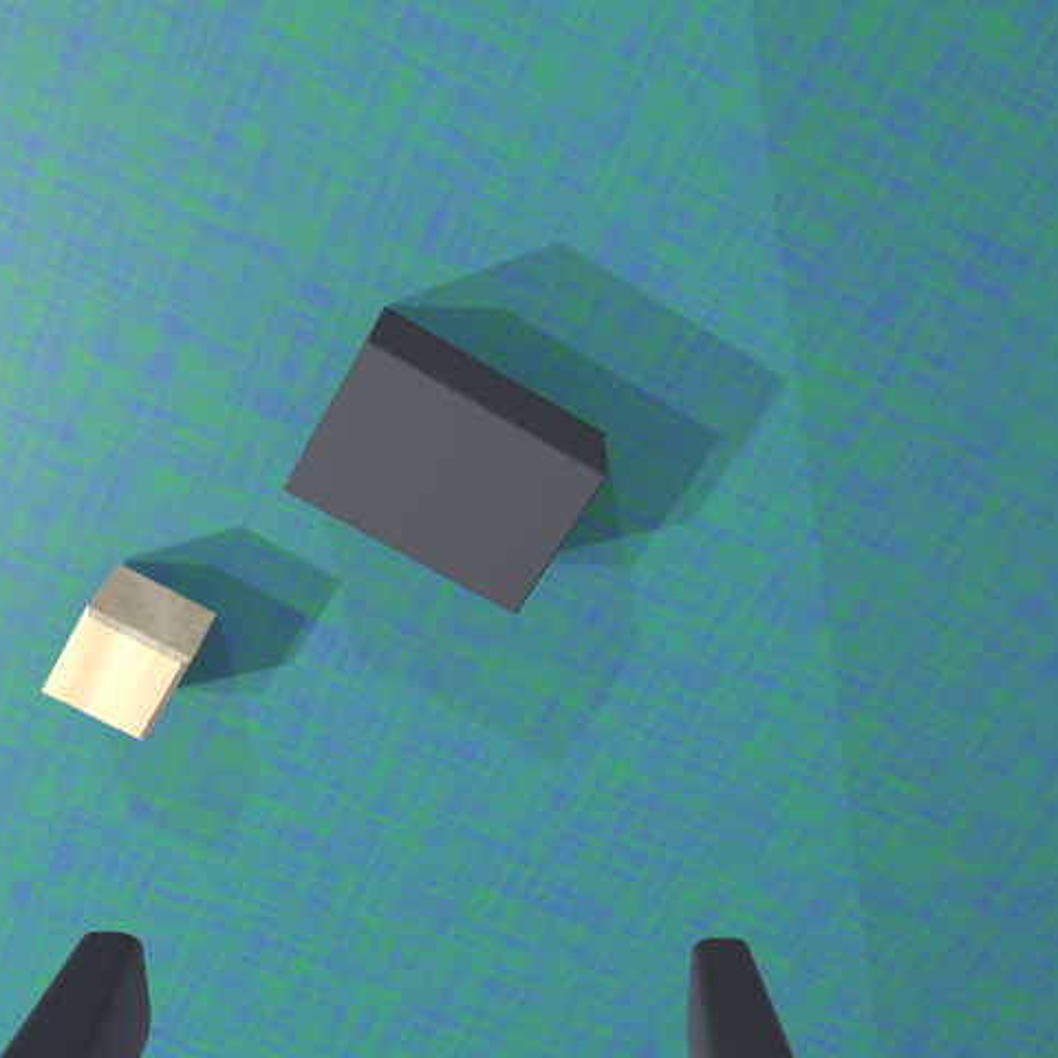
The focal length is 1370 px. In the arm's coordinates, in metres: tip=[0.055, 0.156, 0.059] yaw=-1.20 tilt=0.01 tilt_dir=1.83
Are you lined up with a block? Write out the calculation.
Block: pixel (450, 463)
Where the gripper would land: (489, 501)
Error right in the picture ≈ -0.006 m
Error up in the picture ≈ 0.007 m
Picture right, in the arm's axes = (cos(yaw), sin(yaw)) = (cos(-1.20), sin(-1.20)) = (0.362, -0.932)
Picture up, in the arm's axes = (-sin(yaw), cos(yaw)) = (0.932, 0.362)
Move = error right × picture right + error up × picture up = -0.006 × (0.362, -0.932) + 0.007 × (0.932, 0.362) = (0.004, 0.008) m
Goal = tip + move = (0.055, 0.156) + (0.004, 0.008) = (0.059, 0.164) m
Length of the move = √(0.004² + 0.008²) = 0.009 m
Lined up (within 0.02 m)? 0.009 < 0.02, so yes
